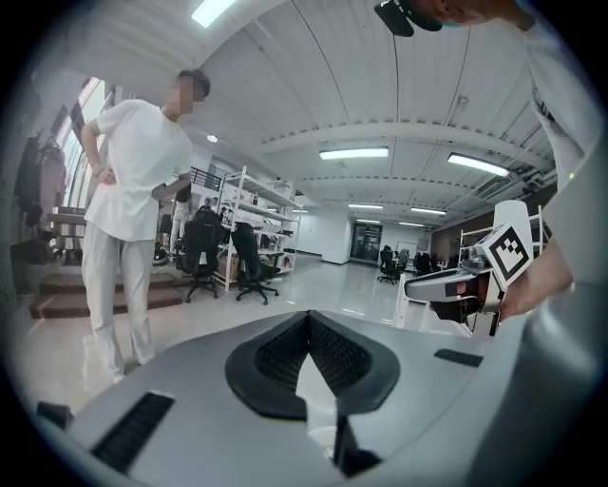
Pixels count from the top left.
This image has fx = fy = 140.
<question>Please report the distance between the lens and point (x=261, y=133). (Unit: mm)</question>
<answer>About 2328mm</answer>
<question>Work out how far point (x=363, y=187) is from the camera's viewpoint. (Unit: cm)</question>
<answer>About 419.3cm</answer>
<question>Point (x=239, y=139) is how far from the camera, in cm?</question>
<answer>About 229.4cm</answer>
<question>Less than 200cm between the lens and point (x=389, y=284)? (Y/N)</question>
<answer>N</answer>
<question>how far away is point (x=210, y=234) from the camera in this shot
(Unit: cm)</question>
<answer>About 160.3cm</answer>
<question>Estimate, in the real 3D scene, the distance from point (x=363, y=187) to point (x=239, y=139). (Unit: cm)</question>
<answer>About 364.1cm</answer>
